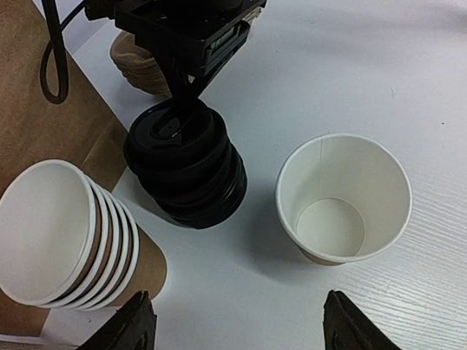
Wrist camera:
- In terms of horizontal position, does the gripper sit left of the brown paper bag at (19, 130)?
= No
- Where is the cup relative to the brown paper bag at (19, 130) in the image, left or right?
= right
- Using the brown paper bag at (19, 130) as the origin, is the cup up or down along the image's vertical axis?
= down
